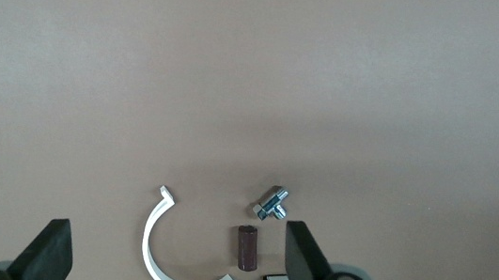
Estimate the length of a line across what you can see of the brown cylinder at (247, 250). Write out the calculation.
True size ≈ 6.6 cm
Edge pixels: (247, 225), (247, 271)
Size in the image = 271 - 225 = 46 px
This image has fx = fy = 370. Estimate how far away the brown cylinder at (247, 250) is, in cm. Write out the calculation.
Distance from the camera = focal length * true size / size in the image = 370 * 6.6 / 46 = 53.1 cm
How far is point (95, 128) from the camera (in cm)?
54.1
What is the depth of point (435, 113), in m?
0.59
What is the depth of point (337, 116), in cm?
57.3
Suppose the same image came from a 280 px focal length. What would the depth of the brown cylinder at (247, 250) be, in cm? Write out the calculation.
Distance from the camera = focal length * true size / size in the image = 280 * 6.6 / 46 = 40.2 cm
